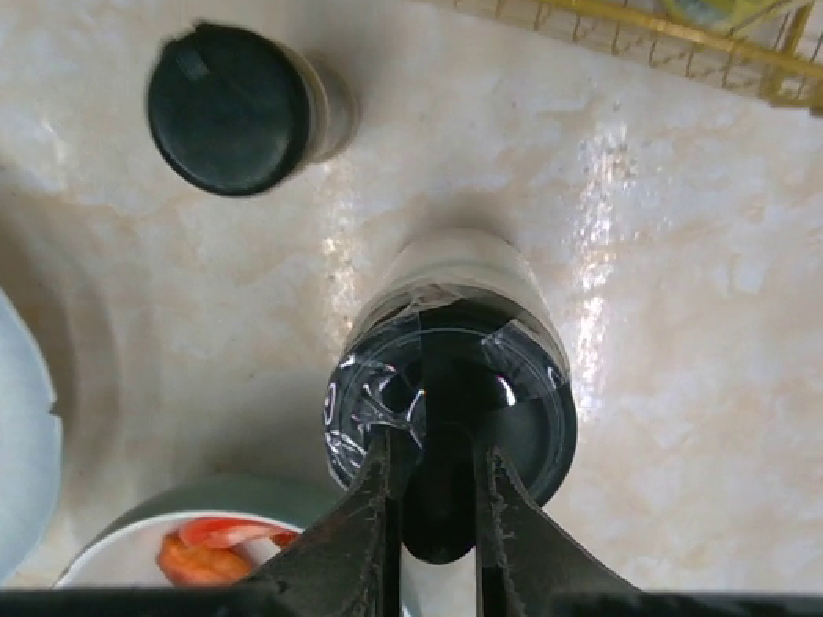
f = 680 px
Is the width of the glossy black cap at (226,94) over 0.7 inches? yes
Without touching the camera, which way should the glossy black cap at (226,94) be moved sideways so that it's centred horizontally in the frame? right
